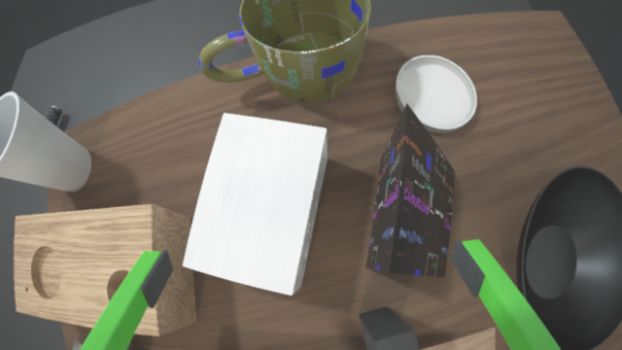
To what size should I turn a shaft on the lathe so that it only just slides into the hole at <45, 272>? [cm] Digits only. 4.0
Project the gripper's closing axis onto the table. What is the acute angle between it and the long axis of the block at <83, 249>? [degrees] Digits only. 4
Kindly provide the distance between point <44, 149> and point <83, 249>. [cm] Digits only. 8.8
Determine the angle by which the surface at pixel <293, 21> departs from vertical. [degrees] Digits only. 8
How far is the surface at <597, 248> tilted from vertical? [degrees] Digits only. 44
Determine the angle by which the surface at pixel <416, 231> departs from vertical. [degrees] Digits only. 34
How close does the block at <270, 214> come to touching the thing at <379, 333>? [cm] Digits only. 4.5
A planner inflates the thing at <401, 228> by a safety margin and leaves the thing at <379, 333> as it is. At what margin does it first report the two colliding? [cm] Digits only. 2.5
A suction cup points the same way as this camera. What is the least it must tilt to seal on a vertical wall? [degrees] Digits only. 74
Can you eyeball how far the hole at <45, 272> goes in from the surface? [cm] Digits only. 0.8
